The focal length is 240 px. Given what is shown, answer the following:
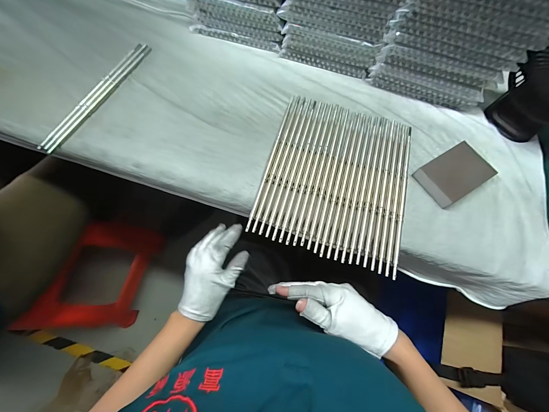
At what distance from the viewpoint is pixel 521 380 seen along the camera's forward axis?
444mm

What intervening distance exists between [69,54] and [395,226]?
641 millimetres

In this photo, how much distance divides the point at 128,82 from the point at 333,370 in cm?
53.3

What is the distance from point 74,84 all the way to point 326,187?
18.51 inches

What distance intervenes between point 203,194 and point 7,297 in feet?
1.614

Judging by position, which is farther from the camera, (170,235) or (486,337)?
(170,235)

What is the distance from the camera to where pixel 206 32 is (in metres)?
0.483

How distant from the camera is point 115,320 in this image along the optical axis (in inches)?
35.82

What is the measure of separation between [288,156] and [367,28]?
0.794 ft

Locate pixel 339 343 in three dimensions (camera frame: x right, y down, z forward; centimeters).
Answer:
(6.9, 14.5, 25.0)

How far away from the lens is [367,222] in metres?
0.345

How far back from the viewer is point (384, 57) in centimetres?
39.9

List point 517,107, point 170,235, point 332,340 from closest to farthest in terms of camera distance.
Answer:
point 332,340 < point 517,107 < point 170,235

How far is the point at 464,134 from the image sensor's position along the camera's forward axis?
413mm

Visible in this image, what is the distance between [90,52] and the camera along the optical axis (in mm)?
448

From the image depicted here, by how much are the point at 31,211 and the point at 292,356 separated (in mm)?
628

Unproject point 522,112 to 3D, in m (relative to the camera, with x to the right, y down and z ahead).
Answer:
(0.423, -0.160, 0.405)

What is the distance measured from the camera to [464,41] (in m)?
0.341

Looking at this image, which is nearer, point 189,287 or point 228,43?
point 189,287

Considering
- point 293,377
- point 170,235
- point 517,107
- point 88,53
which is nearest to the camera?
point 293,377

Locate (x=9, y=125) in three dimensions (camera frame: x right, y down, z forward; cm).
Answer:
(-42.5, -13.0, 38.1)

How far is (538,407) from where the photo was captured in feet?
1.382

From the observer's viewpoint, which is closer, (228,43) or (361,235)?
(361,235)
